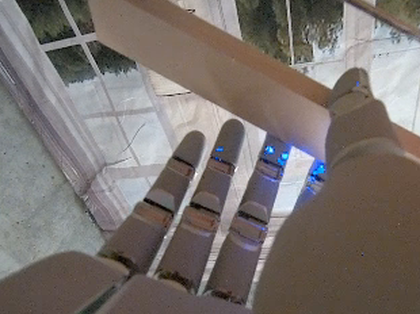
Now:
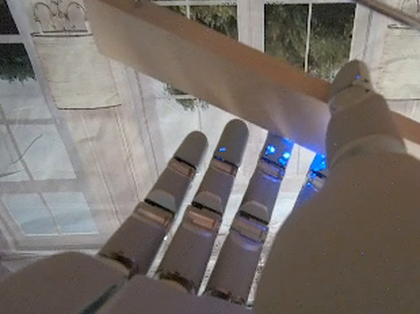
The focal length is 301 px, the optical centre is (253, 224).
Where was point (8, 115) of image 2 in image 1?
[117, 107]
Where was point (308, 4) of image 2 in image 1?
out of view
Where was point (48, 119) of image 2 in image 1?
[149, 108]
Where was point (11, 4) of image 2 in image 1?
out of view
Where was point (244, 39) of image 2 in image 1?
out of view
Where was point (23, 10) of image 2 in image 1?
hidden
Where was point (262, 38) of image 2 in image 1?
out of view
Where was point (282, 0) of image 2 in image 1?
out of view
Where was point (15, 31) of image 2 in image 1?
hidden
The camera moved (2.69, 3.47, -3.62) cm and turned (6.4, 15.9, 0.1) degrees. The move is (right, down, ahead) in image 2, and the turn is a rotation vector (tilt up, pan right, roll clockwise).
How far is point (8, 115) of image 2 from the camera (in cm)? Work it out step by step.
In image 1: (117, 107)
Lens distortion: small, but non-square pixels can throw off triangulation
Depth by eye ≈ 54.5 cm
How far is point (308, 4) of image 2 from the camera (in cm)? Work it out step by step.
In image 1: out of view, so can't triangulate
Depth by eye ≈ 47.4 cm
